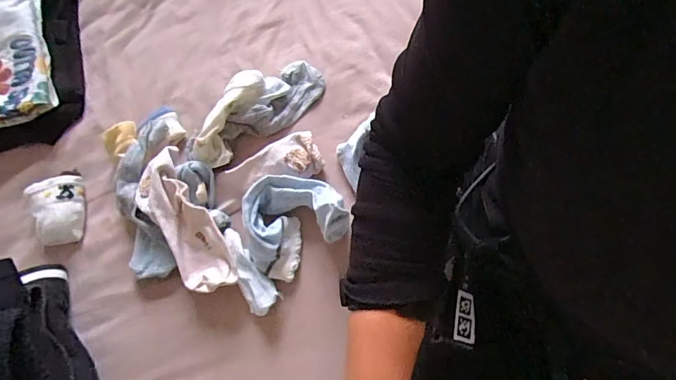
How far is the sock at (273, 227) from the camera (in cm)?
50.6
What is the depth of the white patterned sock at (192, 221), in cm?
50.1
